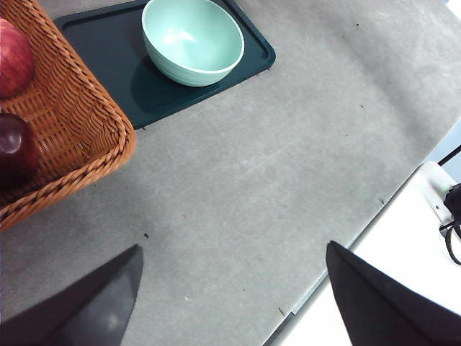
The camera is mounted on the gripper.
State the distance between the gripper fingertips and the plum at x=14, y=148.
22.2 cm
